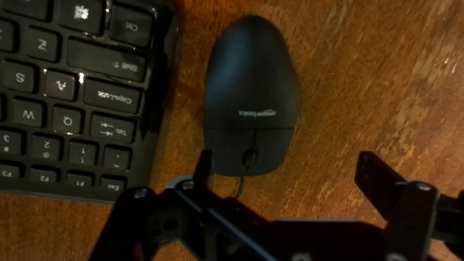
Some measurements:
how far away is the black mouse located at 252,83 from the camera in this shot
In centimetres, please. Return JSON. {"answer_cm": 14.9}
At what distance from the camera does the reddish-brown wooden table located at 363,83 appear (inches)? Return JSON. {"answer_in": 7.6}
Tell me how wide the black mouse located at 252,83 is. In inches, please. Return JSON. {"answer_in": 2.3}
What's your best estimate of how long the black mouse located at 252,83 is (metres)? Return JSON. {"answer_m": 0.105}
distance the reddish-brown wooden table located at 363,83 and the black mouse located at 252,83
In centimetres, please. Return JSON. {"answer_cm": 9.6}
